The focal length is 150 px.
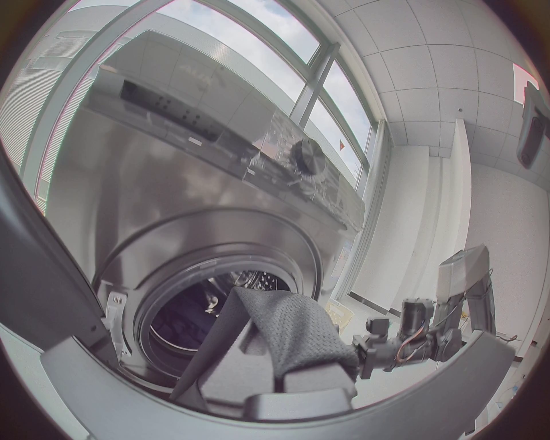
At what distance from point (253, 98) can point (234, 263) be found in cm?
21.6

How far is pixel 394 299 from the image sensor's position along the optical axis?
5.482 ft

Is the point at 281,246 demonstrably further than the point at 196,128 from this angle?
Yes

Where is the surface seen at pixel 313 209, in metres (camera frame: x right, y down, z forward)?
(0.066, -0.017, 0.252)

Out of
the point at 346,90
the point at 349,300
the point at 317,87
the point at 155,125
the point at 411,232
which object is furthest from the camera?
the point at 349,300

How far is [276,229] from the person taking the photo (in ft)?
0.758

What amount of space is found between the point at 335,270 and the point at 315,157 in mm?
297

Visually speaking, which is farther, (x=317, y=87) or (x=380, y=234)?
(x=380, y=234)

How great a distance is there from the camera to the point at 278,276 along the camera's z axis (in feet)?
0.805

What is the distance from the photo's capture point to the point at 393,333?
112.0 cm

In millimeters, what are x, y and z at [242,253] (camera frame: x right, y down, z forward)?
(-46, 47, 205)

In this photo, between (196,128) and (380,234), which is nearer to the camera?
(196,128)

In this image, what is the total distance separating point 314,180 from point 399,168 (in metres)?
2.806

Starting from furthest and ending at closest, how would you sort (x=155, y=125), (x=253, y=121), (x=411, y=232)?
(x=411, y=232)
(x=253, y=121)
(x=155, y=125)

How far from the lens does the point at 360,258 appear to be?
1.989 meters

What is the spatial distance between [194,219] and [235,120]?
11.9 centimetres

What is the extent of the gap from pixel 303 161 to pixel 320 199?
8.0 centimetres

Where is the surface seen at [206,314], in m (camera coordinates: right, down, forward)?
(-0.201, 0.280, 0.368)

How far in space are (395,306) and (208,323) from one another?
8.420 ft

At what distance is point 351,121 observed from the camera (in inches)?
62.62

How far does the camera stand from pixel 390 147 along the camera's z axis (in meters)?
2.045

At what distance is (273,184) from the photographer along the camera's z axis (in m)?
0.195

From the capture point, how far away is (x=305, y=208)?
24.2 cm
